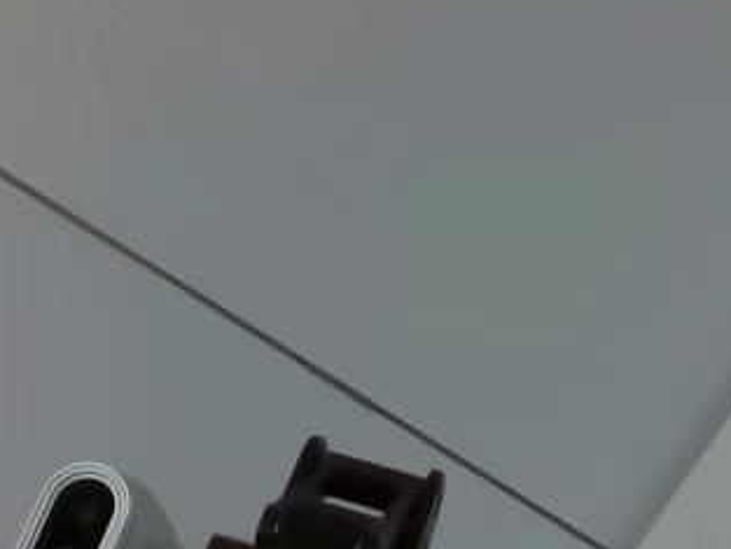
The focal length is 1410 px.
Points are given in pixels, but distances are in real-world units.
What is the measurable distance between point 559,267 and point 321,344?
0.441ft

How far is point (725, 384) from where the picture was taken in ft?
2.563

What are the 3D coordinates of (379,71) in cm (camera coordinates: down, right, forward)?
(-10.3, 0.7, 72.6)

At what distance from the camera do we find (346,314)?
74.4cm

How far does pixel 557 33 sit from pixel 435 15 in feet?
0.212

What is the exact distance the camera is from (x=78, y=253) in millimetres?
719

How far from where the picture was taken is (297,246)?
73.4 centimetres

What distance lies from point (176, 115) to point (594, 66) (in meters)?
0.217

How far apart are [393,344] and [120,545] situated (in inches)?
17.69

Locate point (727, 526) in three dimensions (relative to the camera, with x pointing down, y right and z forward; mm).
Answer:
(127, 182, 700)

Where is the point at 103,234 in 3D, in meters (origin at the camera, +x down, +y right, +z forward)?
(-0.020, -0.131, 0.720)

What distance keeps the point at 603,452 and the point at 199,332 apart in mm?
233

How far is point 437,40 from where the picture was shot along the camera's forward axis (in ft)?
2.388

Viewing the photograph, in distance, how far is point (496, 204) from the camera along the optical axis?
0.746 meters

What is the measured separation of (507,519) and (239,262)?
207 millimetres

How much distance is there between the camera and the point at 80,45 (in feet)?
2.306

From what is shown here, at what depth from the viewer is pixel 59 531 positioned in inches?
12.26

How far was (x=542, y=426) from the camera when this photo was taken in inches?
30.33
